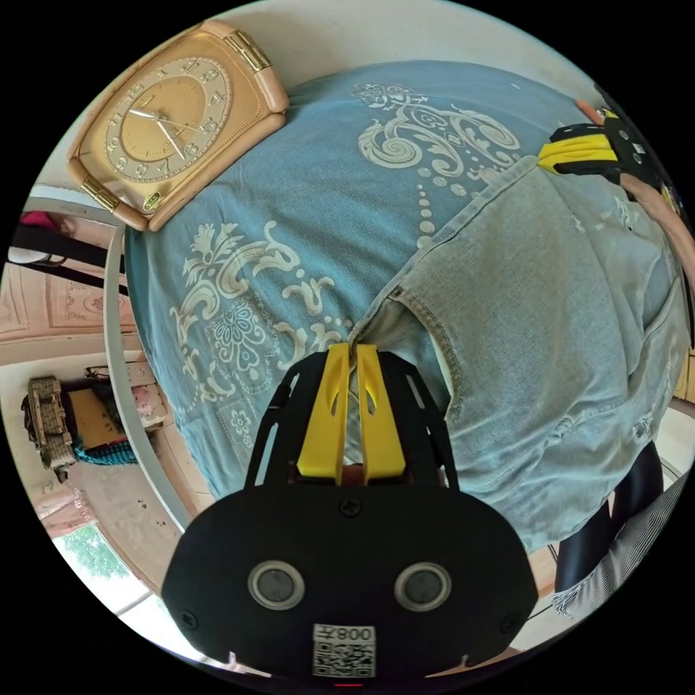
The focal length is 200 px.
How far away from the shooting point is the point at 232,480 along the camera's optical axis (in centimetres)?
21.3

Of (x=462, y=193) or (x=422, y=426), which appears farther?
(x=462, y=193)

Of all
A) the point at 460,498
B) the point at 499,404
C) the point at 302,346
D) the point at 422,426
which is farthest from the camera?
the point at 302,346

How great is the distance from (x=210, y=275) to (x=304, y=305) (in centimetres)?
13.3

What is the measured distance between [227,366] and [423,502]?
21.6 centimetres

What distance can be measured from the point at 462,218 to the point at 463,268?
1.98 inches

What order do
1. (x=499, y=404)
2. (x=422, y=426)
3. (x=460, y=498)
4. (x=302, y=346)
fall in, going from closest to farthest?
1. (x=460, y=498)
2. (x=422, y=426)
3. (x=499, y=404)
4. (x=302, y=346)

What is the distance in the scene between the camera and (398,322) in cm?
14.7

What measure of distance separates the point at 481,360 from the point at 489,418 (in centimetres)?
4.9

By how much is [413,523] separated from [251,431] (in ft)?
0.660

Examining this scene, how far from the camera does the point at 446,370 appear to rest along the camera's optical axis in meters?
0.128

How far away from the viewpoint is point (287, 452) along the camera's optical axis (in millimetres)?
65

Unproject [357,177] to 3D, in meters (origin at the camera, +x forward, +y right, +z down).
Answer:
(0.151, 0.008, -0.166)

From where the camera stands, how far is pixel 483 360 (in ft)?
0.430

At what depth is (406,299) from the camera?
0.431 ft

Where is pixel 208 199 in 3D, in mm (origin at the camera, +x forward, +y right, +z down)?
(189, -193, -209)

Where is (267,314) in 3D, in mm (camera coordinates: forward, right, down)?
(181, -78, -36)

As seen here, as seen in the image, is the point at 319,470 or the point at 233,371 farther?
the point at 233,371

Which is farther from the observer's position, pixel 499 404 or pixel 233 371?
pixel 233 371

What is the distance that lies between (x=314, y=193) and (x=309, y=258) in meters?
0.072

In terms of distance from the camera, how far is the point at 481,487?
138 millimetres

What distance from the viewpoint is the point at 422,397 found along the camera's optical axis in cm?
8.7

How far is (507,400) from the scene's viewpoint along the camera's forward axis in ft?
0.418
